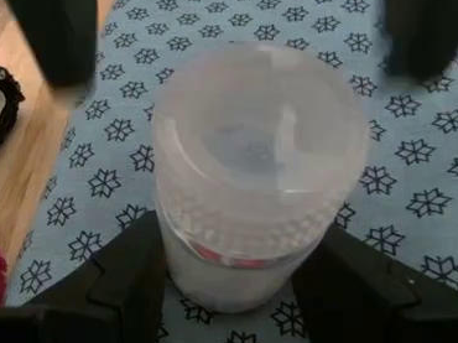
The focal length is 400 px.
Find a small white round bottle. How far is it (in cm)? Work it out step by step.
Location: (258, 173)
Edges: (157, 181), (363, 171)
Span in the image = √((363 - 157)² + (181 - 171)²) = 206 px
Actual span ≈ 3.4 cm
Distance from the camera = focal length × actual span / span in the image = 400 × 3.4 / 206 = 6.6 cm
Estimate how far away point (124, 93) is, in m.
0.137
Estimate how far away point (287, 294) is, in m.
0.097
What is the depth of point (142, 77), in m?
0.142
